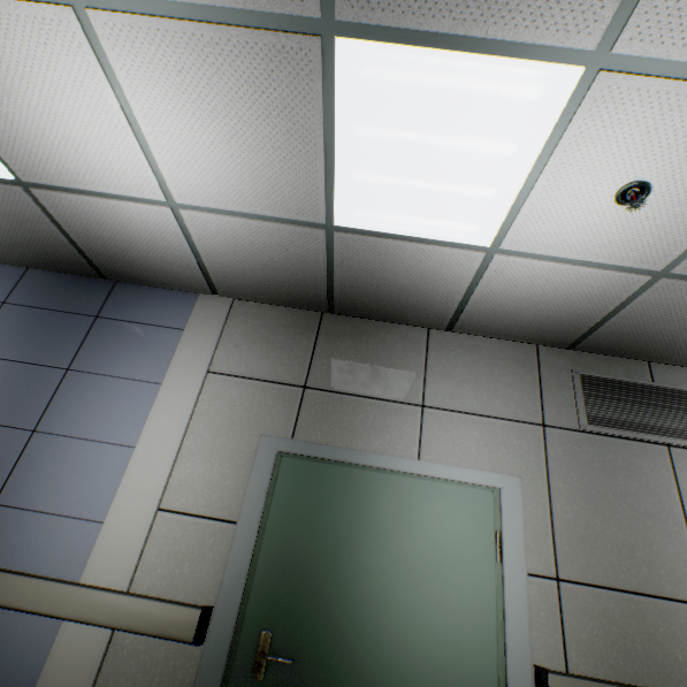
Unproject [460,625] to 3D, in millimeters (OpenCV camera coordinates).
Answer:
(699, 1678, 2157)

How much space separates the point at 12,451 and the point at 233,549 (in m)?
1.72

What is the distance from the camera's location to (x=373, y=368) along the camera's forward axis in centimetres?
294

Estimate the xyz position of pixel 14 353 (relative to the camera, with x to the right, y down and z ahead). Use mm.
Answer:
(-2587, 84, 2926)

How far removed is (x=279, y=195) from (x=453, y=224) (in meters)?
1.02

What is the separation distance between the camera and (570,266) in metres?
2.24

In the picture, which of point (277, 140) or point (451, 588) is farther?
point (451, 588)

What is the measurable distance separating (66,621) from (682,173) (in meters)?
3.94

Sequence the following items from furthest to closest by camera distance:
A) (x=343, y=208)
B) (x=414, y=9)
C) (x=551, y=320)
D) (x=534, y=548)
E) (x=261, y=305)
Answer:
(x=261, y=305) → (x=551, y=320) → (x=534, y=548) → (x=343, y=208) → (x=414, y=9)

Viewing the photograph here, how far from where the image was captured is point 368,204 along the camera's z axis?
2085 mm

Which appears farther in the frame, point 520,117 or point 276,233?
point 276,233

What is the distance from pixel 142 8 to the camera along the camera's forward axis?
4.80ft

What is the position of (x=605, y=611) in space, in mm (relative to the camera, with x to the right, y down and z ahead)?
(1608, 1644, 2213)

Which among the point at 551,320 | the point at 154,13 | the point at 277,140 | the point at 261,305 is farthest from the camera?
the point at 261,305

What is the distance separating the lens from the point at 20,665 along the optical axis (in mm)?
2037

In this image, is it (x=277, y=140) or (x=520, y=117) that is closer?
(x=520, y=117)

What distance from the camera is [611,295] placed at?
240cm

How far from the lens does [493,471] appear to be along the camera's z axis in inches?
102

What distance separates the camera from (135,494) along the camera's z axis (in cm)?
244

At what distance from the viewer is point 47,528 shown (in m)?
2.36

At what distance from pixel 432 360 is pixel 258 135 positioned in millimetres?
2001

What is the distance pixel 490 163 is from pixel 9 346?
12.0ft

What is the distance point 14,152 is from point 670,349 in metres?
4.62
